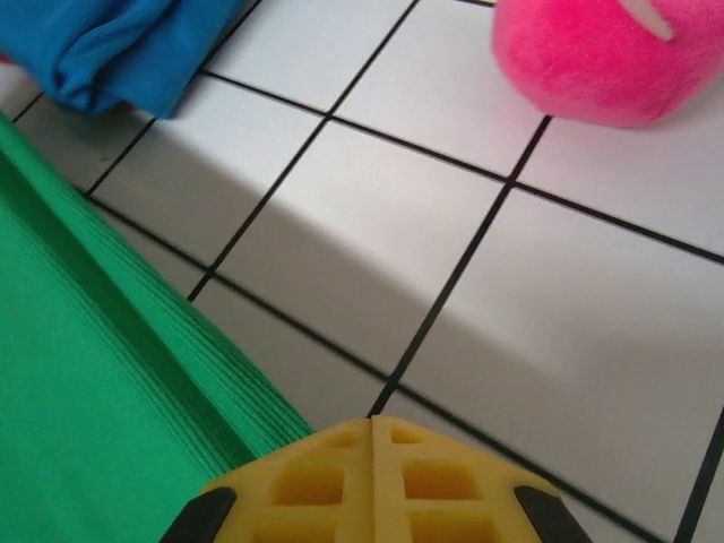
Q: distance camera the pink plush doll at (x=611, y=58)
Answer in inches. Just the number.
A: 6.0
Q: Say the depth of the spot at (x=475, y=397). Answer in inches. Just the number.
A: 6.3
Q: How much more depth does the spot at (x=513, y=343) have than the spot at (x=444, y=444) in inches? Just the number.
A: 3.5
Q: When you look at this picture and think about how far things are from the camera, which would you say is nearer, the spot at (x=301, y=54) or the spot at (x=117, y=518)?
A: spot at (x=117, y=518)
